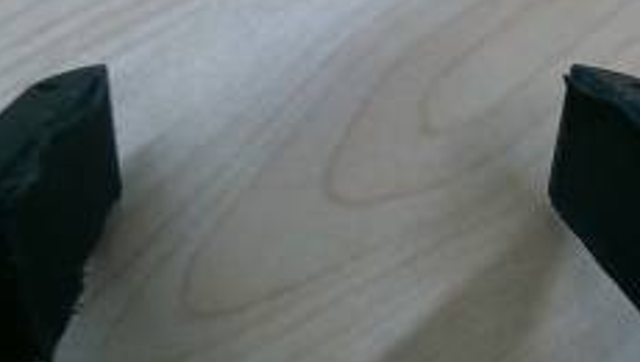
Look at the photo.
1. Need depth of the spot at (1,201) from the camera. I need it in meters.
The spot at (1,201) sits about 0.062 m away.
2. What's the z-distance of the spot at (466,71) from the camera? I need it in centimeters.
It's roughly 11.4 cm from the lens.
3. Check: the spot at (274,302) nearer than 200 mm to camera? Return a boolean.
true
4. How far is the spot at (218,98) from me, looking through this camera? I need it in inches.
4.3 in from the camera.
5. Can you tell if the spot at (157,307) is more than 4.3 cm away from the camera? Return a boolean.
true
